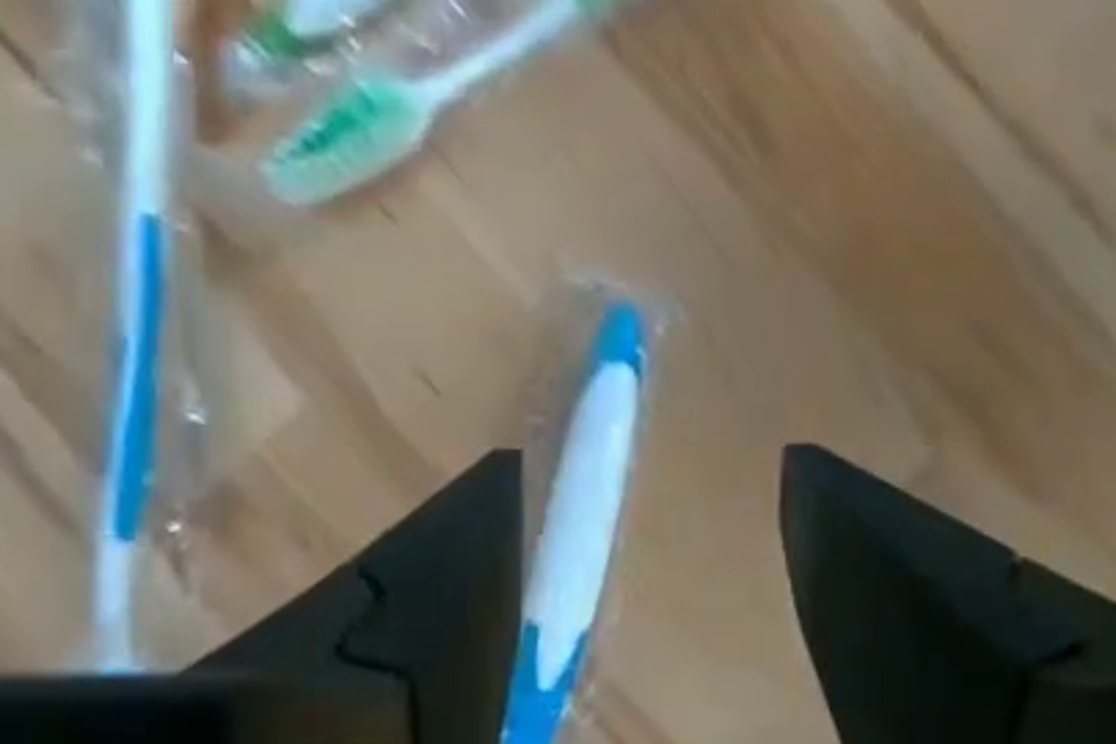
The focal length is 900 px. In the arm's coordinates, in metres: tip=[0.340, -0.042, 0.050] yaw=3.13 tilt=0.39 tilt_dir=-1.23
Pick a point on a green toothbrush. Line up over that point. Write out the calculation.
Green toothbrush: pixel (365, 130)
Spot straight below the gripper: (680, 424)
Gap right in the picture ≈ -0.058 m
Gap up in the picture ≈ 0.053 m
Picture right, in the arm's axes = (cos(yaw), sin(yaw)) = (cos(3.13), sin(3.13)) = (-1.000, 0.012)
Picture up, in the arm's axes = (-sin(yaw), cos(yaw)) = (-0.012, -1.000)
Move = gap right * picture right + gap up * picture up = -0.058 * (-1.000, 0.012) + 0.053 * (-0.012, -1.000) = (0.057, -0.054) m
New position = tip + move = (0.340, -0.042) + (0.057, -0.054) = (0.397, -0.096) m
Distance to move = sqrt(0.057^2 + (-0.054)^2) = 0.079 m
Already lined up (within 0.02 m)? 0.079 >= 0.02, so no
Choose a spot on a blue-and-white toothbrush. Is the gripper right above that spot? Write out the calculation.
Blue-and-white toothbrush: pixel (574, 555)
Spot straight below the gripper: (680, 424)
Gap right in the picture ≈ -0.020 m
Gap up in the picture ≈ -0.024 m
Picture right, in the arm's axes = (cos(yaw), sin(yaw)) = (cos(3.13), sin(3.13)) = (-1.000, 0.012)
Picture up, in the arm's axes = (-sin(yaw), cos(yaw)) = (-0.012, -1.000)
Move = gap right * picture right + gap up * picture up = -0.020 * (-1.000, 0.012) + (-0.024) * (-0.012, -1.000) = (0.020, 0.024) m
New position = tip + move = (0.340, -0.042) + (0.020, 0.024) = (0.360, -0.018) m
Distance to move = sqrt(0.020^2 + 0.024^2) = 0.031 m
Lined up (within 0.02 m)? 0.031 >= 0.02, so no
